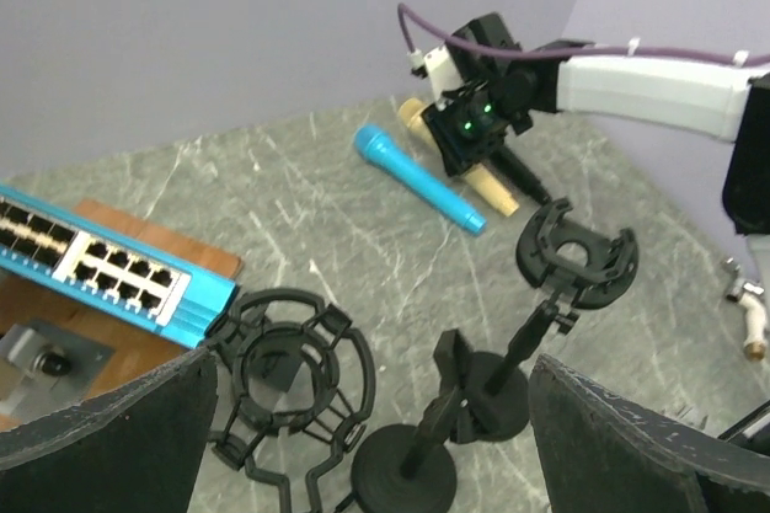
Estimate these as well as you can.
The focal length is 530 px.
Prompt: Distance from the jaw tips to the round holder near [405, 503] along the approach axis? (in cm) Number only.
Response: 9.3

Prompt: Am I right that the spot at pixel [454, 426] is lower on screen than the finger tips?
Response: yes

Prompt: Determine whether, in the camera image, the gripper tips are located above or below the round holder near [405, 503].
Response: above

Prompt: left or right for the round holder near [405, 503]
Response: right

